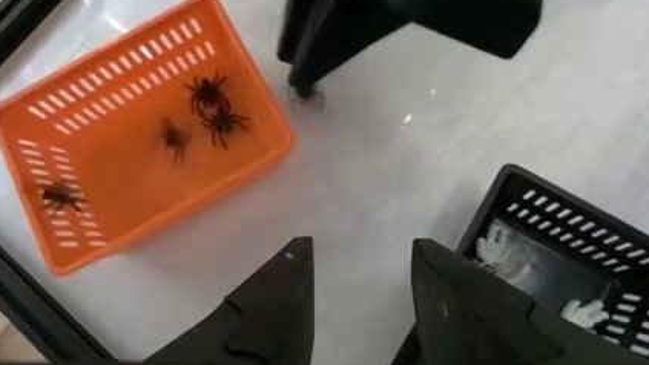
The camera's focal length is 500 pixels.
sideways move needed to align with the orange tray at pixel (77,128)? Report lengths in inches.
6.8 inches left
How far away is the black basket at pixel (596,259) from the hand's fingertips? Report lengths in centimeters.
23.5 centimeters
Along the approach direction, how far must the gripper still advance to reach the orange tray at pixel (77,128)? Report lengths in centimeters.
22.4 centimeters
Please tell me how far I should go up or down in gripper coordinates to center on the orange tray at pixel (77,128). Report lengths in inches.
1.1 inches down
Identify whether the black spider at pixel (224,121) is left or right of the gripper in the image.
left
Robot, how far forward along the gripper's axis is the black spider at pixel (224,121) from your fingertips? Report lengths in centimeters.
22.7 centimeters
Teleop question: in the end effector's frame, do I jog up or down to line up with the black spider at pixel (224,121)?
down
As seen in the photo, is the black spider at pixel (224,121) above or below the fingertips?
above
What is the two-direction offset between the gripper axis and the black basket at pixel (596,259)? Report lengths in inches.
5.9 inches right / 3.5 inches down
